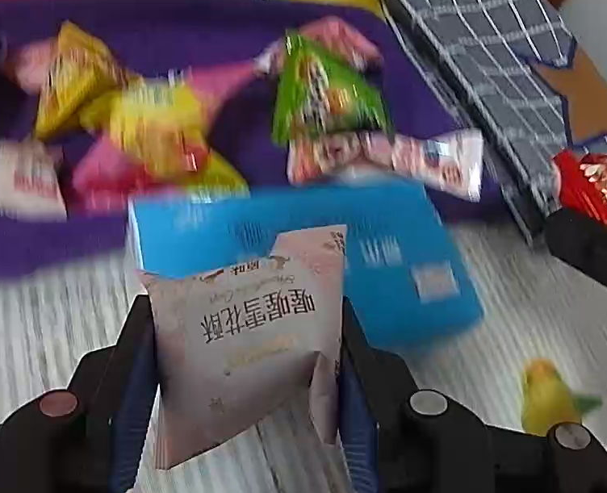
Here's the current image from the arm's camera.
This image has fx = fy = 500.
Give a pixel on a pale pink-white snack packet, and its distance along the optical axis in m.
(250, 350), 0.101 m
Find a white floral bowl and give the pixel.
The camera can't see the white floral bowl from here.
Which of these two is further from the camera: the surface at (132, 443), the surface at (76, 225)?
The surface at (76, 225), it's more distant.
